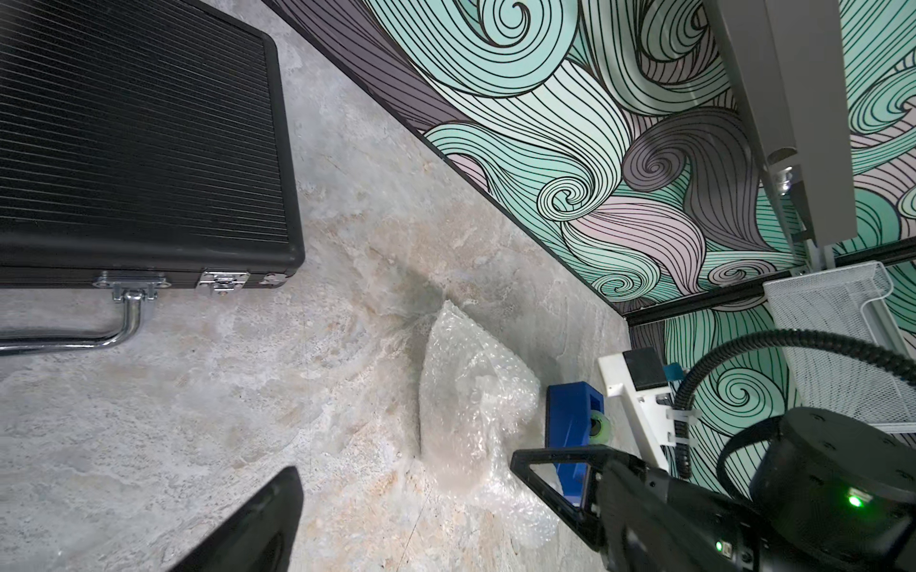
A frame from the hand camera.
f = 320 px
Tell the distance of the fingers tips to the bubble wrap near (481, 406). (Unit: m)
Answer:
0.196 m.
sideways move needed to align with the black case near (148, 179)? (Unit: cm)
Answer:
Left: 18.9 cm.
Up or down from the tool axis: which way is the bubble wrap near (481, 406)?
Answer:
Down.
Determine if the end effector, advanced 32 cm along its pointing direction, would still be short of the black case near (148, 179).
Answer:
No.
